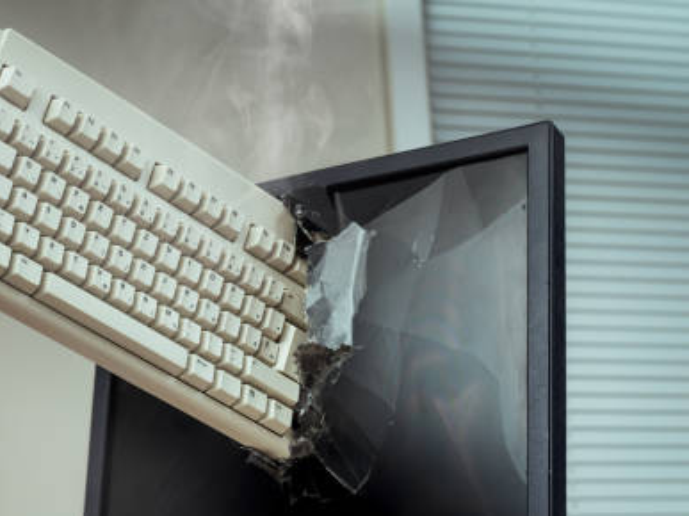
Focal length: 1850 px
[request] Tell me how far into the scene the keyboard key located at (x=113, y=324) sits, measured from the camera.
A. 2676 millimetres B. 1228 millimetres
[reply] B. 1228 millimetres
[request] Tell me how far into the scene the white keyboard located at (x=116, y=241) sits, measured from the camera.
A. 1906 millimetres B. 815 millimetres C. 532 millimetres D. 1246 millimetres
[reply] D. 1246 millimetres
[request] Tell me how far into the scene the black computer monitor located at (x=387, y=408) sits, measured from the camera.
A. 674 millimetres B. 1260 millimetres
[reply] B. 1260 millimetres
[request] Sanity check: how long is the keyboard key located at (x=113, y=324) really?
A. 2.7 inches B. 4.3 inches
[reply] B. 4.3 inches
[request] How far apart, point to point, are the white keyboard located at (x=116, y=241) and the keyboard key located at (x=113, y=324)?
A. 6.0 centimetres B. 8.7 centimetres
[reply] A. 6.0 centimetres
